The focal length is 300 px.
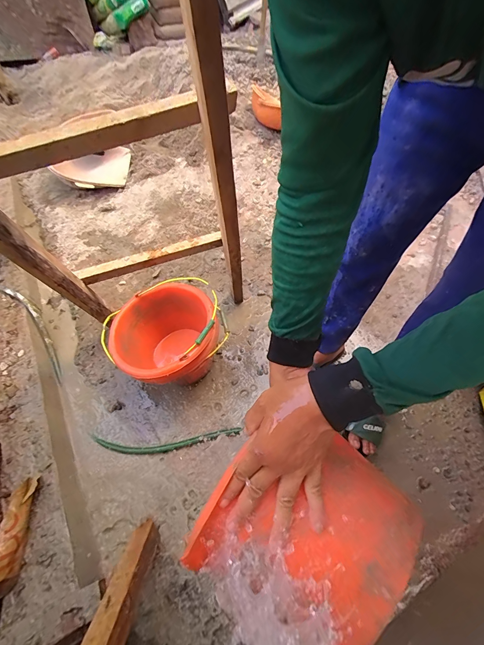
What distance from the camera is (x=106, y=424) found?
94.8cm

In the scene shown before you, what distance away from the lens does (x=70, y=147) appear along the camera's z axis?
1.607 feet

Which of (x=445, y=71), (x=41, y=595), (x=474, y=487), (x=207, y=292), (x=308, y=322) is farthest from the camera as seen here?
(x=207, y=292)

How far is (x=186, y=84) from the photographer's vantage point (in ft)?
6.671

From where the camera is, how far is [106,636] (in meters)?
0.478

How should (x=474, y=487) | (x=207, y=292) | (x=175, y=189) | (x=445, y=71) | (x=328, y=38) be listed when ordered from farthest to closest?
(x=175, y=189) > (x=207, y=292) > (x=474, y=487) > (x=445, y=71) > (x=328, y=38)

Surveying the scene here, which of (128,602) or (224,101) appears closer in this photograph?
(224,101)

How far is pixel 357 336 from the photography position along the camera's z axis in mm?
1062

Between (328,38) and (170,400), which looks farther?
(170,400)

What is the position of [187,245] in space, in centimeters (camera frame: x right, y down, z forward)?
(-15.6, -22.1, 85.9)

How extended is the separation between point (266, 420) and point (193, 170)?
5.088 ft

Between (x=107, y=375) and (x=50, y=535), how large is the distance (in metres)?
0.457

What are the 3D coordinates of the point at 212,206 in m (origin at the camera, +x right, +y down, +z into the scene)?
(-0.143, -0.567, 1.463)

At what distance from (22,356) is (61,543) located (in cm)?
59.4

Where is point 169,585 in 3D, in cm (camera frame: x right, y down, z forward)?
(-17.6, 63.9, 72.6)

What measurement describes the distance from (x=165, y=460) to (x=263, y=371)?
0.406 meters

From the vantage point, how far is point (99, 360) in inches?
41.09

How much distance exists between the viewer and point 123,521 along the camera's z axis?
80.1 cm

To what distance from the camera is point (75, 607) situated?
59.3 centimetres

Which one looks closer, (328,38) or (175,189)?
(328,38)

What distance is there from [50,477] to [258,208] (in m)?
1.292

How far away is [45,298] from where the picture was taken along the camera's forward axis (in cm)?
123.7

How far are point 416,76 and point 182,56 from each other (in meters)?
2.589
